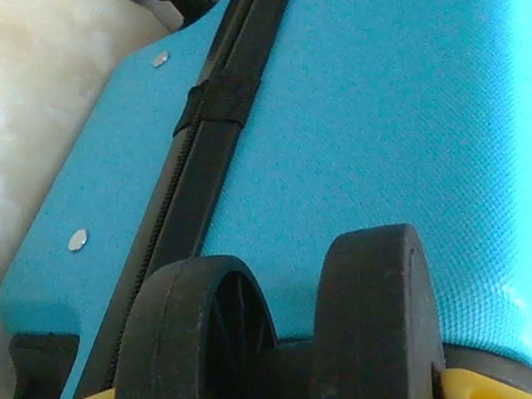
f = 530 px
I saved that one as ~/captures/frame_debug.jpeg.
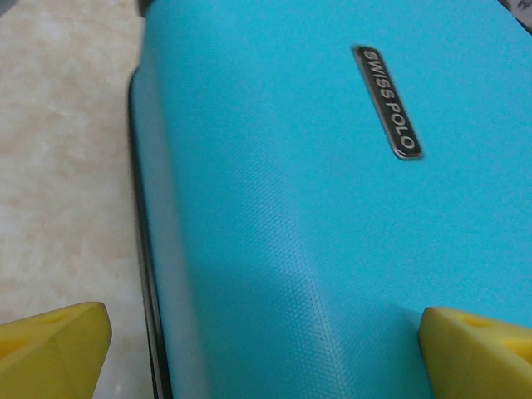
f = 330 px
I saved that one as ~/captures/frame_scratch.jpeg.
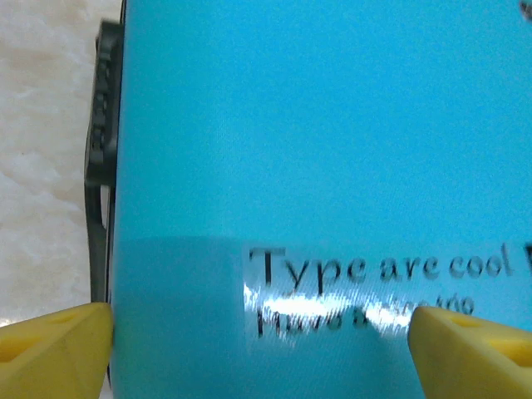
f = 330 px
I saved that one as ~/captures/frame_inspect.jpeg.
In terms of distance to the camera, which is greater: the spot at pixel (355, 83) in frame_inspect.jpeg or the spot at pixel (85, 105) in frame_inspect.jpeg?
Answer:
the spot at pixel (85, 105) in frame_inspect.jpeg
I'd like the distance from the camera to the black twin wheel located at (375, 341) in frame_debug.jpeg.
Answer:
roughly 3 inches
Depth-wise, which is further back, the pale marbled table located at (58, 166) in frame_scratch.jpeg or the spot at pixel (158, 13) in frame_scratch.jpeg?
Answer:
the pale marbled table located at (58, 166) in frame_scratch.jpeg
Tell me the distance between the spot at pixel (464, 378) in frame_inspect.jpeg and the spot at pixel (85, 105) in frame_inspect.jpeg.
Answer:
roughly 14 inches
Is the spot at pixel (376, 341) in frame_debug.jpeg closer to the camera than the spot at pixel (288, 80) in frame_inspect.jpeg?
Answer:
yes
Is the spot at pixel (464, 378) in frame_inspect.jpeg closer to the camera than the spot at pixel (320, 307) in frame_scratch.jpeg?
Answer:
yes
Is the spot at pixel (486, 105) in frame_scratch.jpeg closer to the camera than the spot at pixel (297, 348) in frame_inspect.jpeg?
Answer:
no
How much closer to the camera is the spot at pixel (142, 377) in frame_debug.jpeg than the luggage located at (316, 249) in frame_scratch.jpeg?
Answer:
1 inch
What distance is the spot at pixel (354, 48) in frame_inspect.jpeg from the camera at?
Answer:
roughly 5 inches
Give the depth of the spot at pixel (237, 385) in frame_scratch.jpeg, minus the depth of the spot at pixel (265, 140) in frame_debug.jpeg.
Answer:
-4 inches
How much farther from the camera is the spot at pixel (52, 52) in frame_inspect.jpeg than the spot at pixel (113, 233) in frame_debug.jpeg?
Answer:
4 inches
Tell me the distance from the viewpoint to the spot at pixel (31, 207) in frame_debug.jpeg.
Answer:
roughly 10 inches
